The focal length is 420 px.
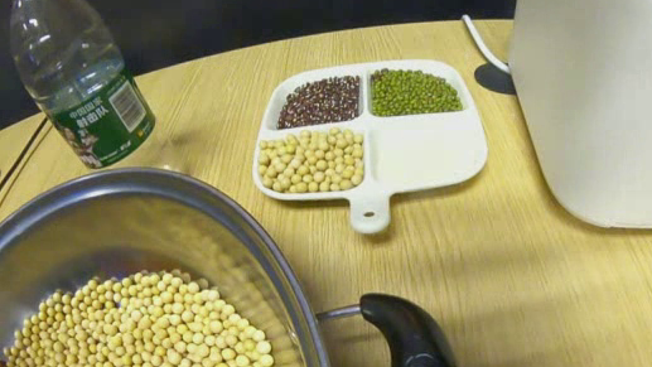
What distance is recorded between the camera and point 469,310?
182mm

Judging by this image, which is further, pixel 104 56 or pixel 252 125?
pixel 252 125

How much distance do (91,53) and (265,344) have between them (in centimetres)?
19.6

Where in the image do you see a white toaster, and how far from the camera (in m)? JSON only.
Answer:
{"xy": [648, 81], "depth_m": 0.127}

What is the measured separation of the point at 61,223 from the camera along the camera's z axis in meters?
0.205

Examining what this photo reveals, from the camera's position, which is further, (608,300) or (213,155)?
(213,155)

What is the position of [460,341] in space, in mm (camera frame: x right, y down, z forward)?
(62, 81, 171)

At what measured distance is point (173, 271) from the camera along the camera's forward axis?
0.714 ft

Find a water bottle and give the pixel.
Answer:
(71,69)

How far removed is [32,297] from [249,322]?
0.526 feet

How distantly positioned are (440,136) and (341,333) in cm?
15.2

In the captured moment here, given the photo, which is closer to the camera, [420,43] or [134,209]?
[134,209]

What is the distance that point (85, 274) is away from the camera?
224 millimetres

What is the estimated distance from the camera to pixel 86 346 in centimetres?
19.7

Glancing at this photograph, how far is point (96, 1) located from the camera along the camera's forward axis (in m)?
0.443

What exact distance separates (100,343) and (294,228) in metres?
0.141

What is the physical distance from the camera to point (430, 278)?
0.200 metres

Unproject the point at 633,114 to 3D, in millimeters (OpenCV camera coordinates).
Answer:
(128, -41, 141)

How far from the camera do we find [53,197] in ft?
0.653
